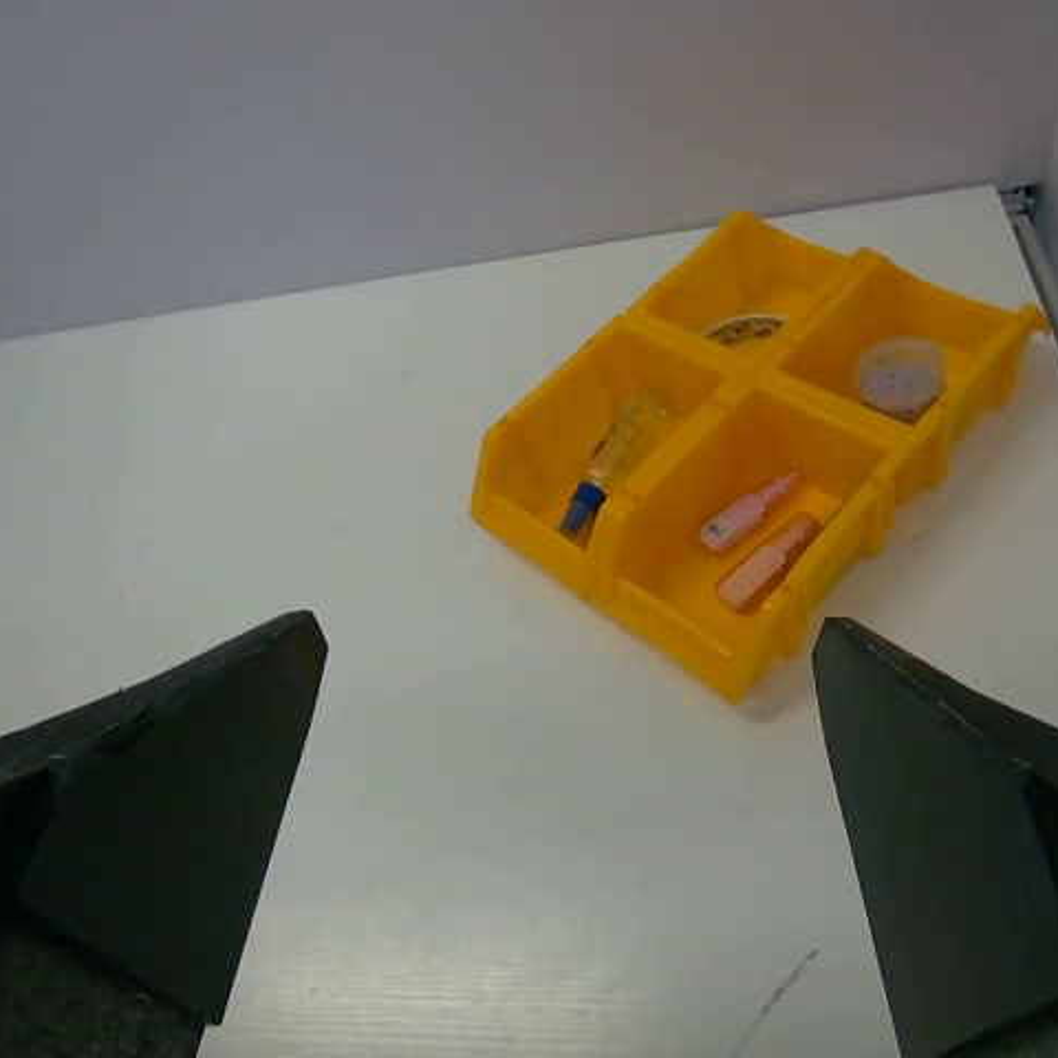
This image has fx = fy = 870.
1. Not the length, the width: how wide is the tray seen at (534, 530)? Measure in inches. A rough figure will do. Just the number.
12
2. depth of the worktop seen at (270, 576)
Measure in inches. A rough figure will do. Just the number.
26
